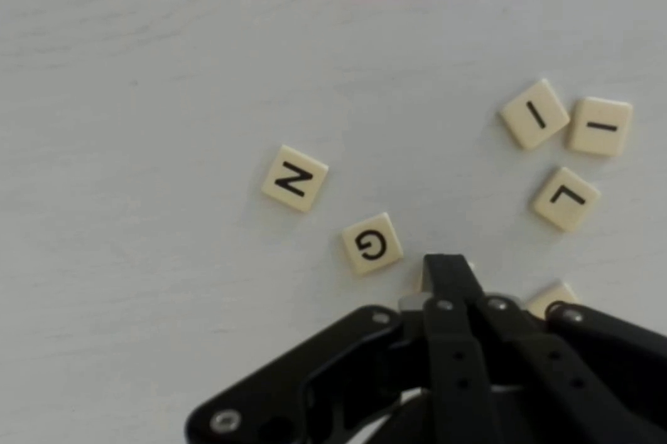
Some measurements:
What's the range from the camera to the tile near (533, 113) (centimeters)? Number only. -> 16.0
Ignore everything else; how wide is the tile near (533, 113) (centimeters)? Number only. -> 1.9
